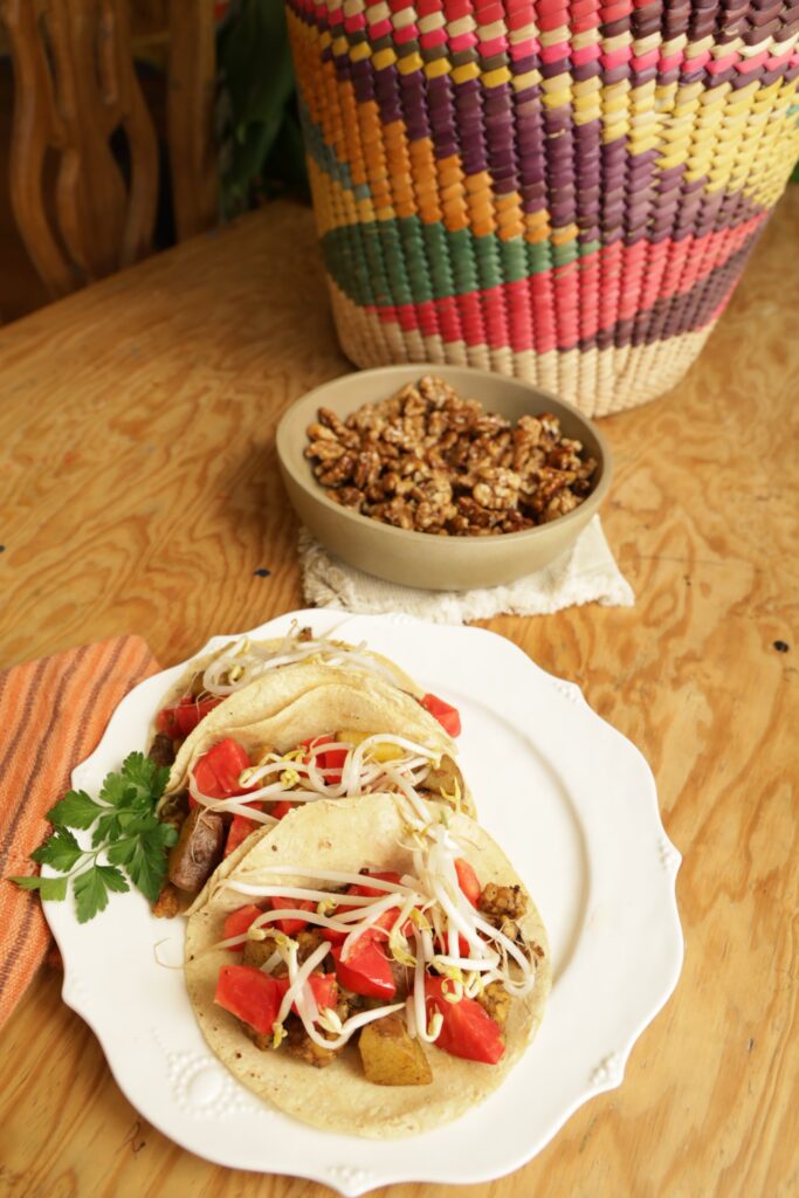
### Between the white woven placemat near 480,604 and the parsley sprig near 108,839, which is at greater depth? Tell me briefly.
The more distant is the white woven placemat.

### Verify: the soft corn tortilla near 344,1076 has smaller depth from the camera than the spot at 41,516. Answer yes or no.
Yes.

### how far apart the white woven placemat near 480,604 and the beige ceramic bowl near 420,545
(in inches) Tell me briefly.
They're about 2.3 inches apart.

